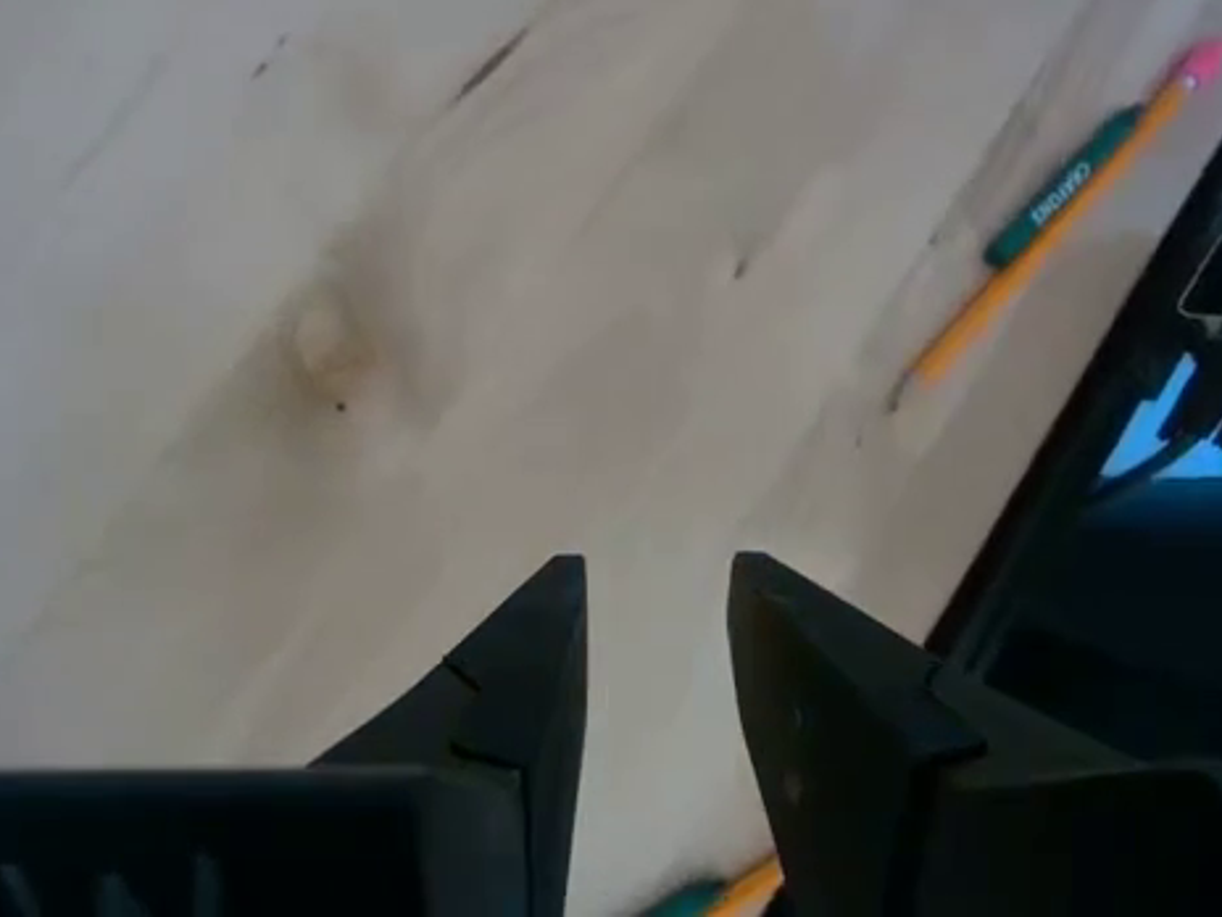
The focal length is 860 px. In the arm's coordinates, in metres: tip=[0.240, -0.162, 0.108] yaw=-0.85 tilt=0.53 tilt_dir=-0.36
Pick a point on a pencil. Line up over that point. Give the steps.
Pencil: at (1083, 209)
Where the gripper would land: (402, 483)
Gap right in the image ≈ 0.247 m
Gap up in the image ≈ 0.084 m
Image right, in the arm's axes = (cos(yaw), sin(yaw)) = (cos(-0.85), sin(-0.85)) = (0.660, -0.751)
Image up, in the arm's axes = (-sin(yaw), cos(yaw)) = (0.751, 0.660)
Move = gap right × image right + gap up × image up = 0.247 × (0.660, -0.751) + 0.084 × (0.751, 0.660) = (0.226, -0.130) m
New position = tip + move = (0.240, -0.162) + (0.226, -0.130) = (0.466, -0.292) m
Length of the move = √(0.226² + (-0.130)²) = 0.261 m
Lined up before the move (within 0.02 m)? 0.261 ≥ 0.02, so no
